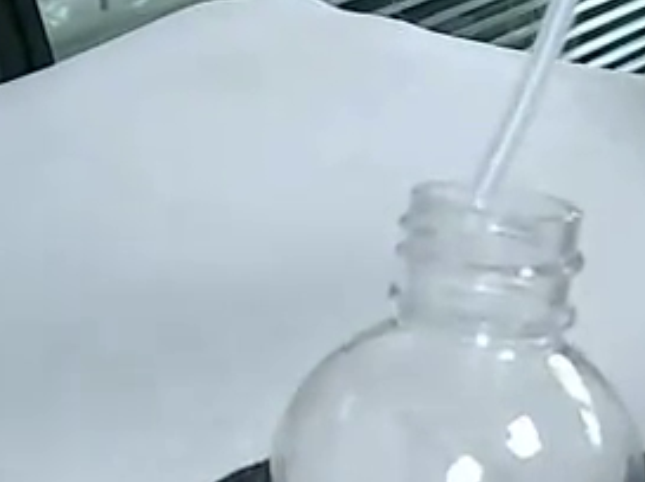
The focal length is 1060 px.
<question>depth of the point at (476, 102)</question>
<answer>~568 millimeters.</answer>
<question>Between the point at (261, 29) and the point at (57, 353), which is nearer the lens?</question>
<answer>The point at (57, 353).</answer>
<question>distance camera the point at (100, 107)</question>
<answer>~626 millimeters.</answer>
<question>Is the point at (138, 213) more in the foreground than the point at (237, 383)?</question>
<answer>Nope.</answer>
<question>From the point at (407, 365), how far is the point at (476, 102)?</question>
<answer>~463 millimeters.</answer>
<question>depth from camera for the point at (407, 365)</question>
<answer>~119 millimeters.</answer>
<question>How much distance lies between the point at (57, 353) and the point at (138, 213), point to point?</question>
<answer>~110 millimeters.</answer>
